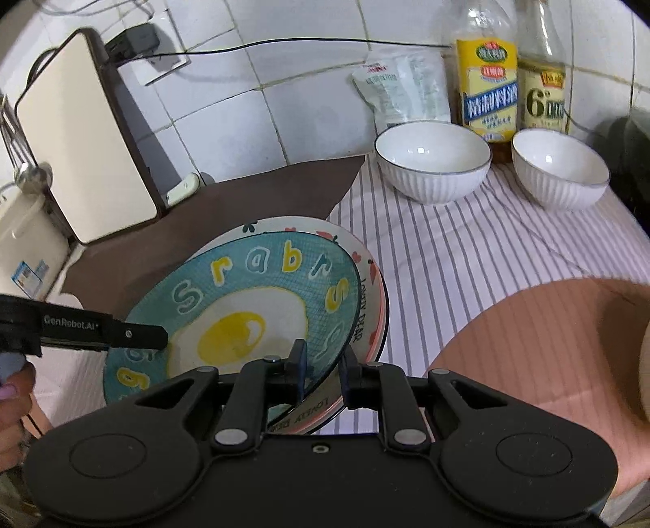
Prompt: Need depth of the point at (x=424, y=317) from the camera. Report lengths in cm.
Response: 20.6 cm

Prompt: Range to the point at (x=175, y=351) in cm?
Response: 19.8 cm

Prompt: Would you say the point at (x=513, y=394) or the point at (x=154, y=55) is farther from the camera?
Response: The point at (x=154, y=55)

Prompt: Is the point at (x=150, y=453) less than 9 cm out from the lens? (Y/N)
Response: Y

